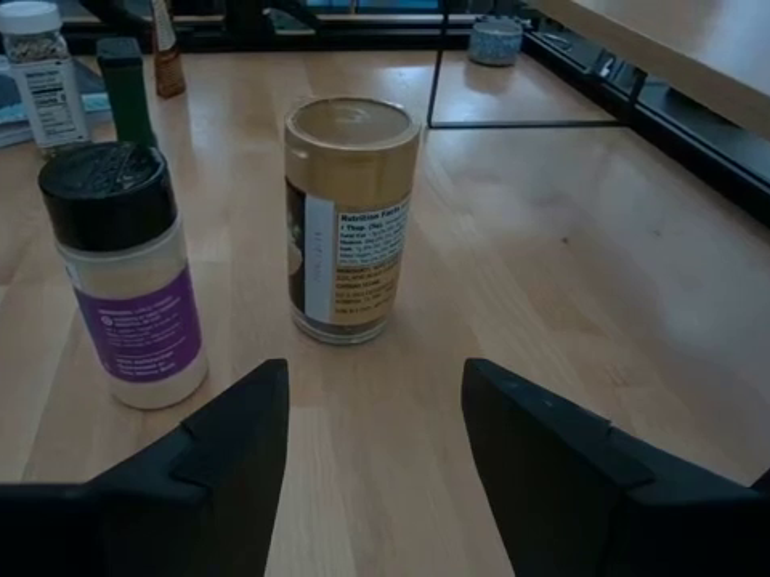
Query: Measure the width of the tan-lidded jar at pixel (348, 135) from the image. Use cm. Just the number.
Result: 5.4
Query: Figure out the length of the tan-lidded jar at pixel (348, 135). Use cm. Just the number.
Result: 12.0
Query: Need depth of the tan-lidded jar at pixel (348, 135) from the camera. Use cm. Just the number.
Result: 22.3
